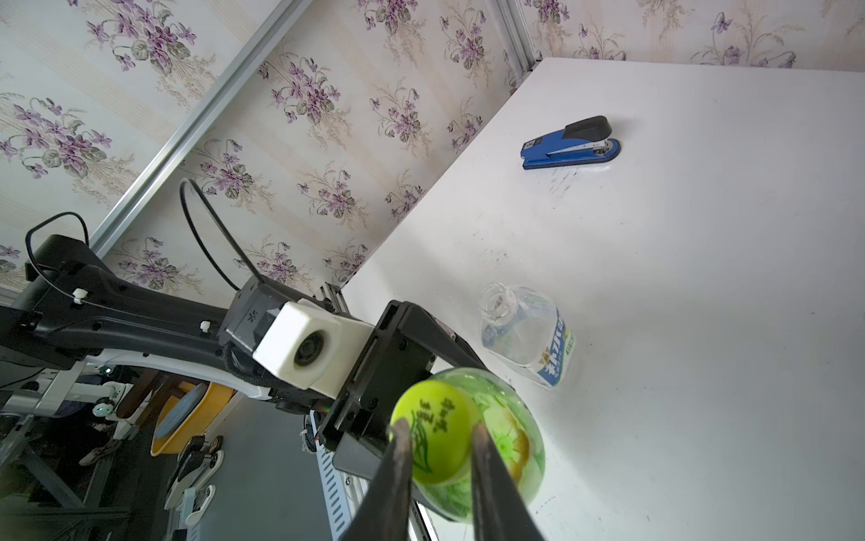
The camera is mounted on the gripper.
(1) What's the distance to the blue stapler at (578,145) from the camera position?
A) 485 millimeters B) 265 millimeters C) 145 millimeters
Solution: A
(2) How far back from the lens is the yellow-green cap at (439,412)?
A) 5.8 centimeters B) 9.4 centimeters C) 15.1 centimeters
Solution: B
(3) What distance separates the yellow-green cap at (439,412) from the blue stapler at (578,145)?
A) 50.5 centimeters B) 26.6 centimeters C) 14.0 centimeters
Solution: A
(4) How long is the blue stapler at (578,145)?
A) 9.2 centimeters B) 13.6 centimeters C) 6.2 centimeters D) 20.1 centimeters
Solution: B
